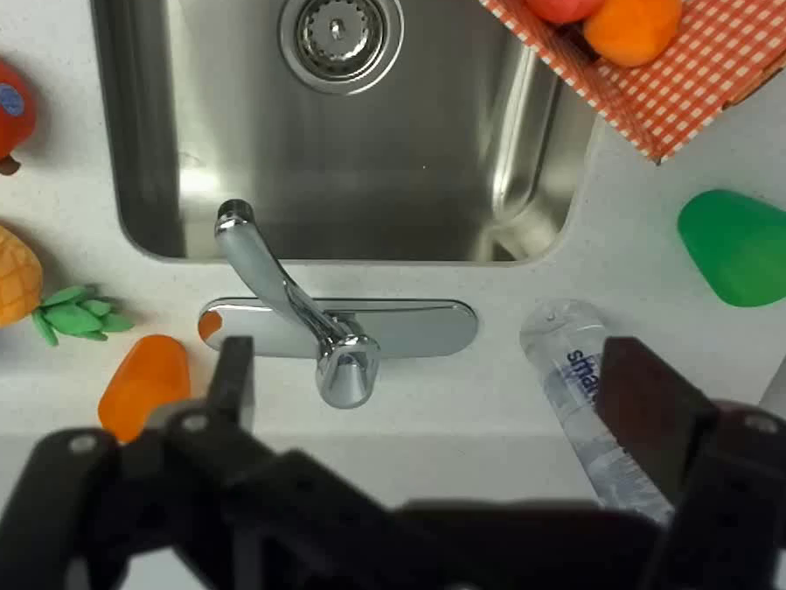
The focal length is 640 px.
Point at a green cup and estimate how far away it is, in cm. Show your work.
Position in the image: (747, 249)
Endpoints: (721, 300), (765, 201)
Size in the image = sqrt((765 - 721)^2 + (300 - 201)^2) = 108 px
True size ≈ 8.2 cm
Distance = focal length * true size / size in the image = 640 * 8.2 / 108 = 48.6 cm
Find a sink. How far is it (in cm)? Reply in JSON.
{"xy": [420, 152], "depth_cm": 66.9}
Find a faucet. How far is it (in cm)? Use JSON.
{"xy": [273, 274], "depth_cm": 40.6}
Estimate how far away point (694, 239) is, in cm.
52.8
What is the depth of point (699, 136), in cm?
50.7
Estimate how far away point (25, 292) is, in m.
0.504
